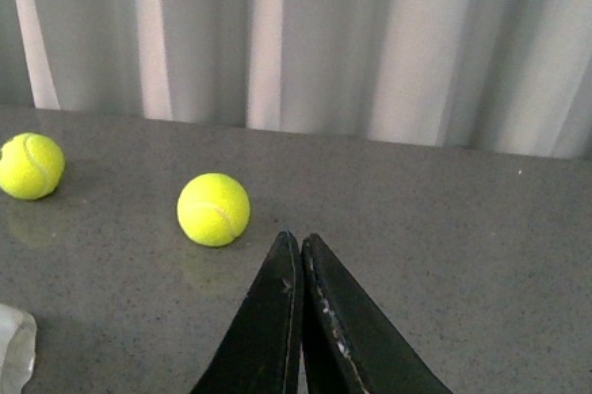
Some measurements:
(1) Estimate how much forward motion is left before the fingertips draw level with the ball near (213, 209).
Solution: about 12.0 inches
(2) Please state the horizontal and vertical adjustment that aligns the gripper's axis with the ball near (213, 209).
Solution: left by 1.4 inches, then down by 9.3 inches
